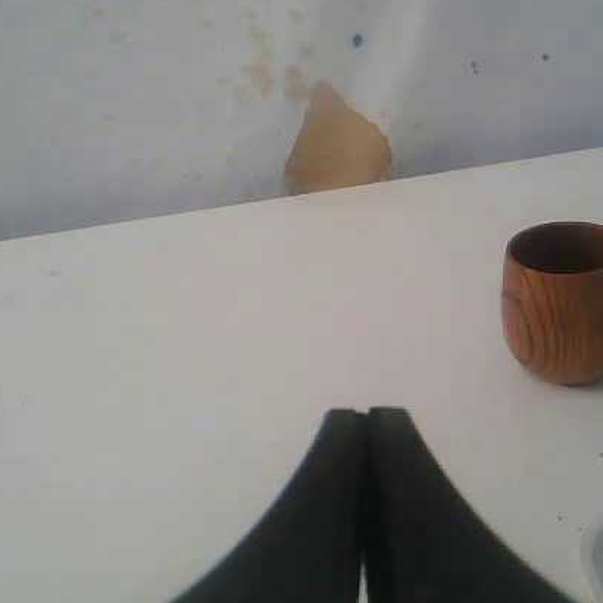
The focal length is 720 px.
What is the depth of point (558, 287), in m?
0.38
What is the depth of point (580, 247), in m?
0.42
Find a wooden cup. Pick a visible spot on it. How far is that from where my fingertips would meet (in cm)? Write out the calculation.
Where the fingertips would meet: at (363, 448), depth ~ 12.0 cm
Wooden cup: at (569, 305), depth ~ 37.8 cm
Forward = object depth - fingertip depth = 37.8 - 12.0 = 25.8 cm
Right of the fingertips ~ 11.1 cm
Down from the fingertips ~ -0.6 cm
Distance = sqrt(forward**2 + right**2 + down**2) = sqrt(25.8**2 + 11.1**2 + (-0.6)**2) = 28.1 cm
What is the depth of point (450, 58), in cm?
71.5
